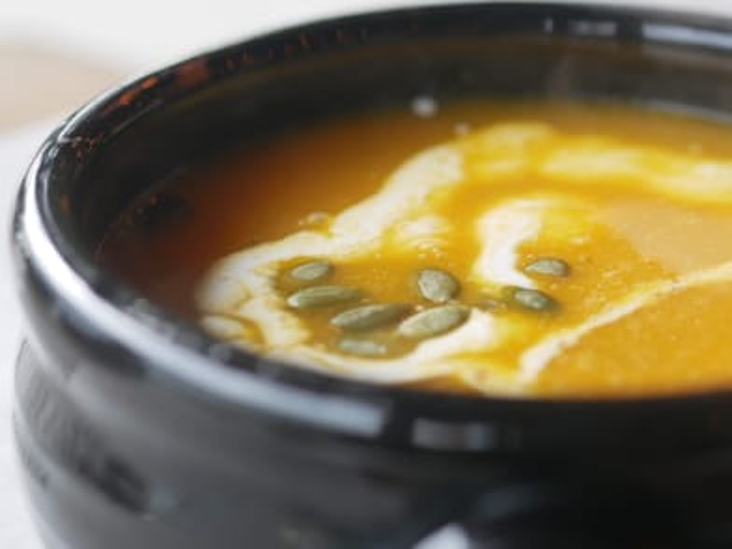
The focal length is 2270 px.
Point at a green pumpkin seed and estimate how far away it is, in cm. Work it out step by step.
Pixel: (370, 316)
Edges: (331, 322), (409, 309)
Apparent size = √((409 − 331)² + (322 − 309)²) = 79 px
Physical size ≈ 1.1 cm
Depth = focal length × physical size ÷ apparent size = 2270 × 1.1 ÷ 79 = 31.6 cm
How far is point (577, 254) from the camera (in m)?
0.358
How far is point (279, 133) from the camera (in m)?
0.407
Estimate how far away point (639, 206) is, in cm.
38.1
